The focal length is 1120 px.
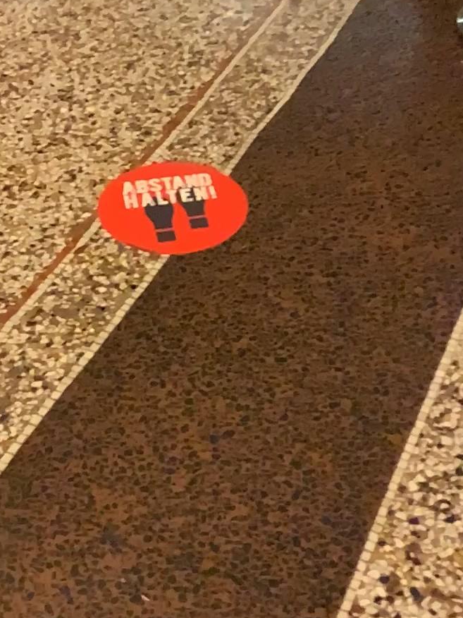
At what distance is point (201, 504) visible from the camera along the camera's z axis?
167 centimetres

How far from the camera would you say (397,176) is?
7.46 feet

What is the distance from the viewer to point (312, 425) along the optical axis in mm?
1781

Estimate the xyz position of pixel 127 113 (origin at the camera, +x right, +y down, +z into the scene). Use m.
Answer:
(-0.23, -0.43, 2.45)

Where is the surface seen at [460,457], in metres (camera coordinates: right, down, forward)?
(0.35, 0.22, 1.74)

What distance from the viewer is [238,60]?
2.62 metres

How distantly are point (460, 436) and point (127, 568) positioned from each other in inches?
21.9

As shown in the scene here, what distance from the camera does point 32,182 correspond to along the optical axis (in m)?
2.26

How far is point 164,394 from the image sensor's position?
1.83m

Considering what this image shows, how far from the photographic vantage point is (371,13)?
2.78 meters

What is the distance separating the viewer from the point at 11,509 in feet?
5.43

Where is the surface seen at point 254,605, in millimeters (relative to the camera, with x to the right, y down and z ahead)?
(30, 396, 1541)

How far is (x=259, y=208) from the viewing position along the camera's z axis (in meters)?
2.20
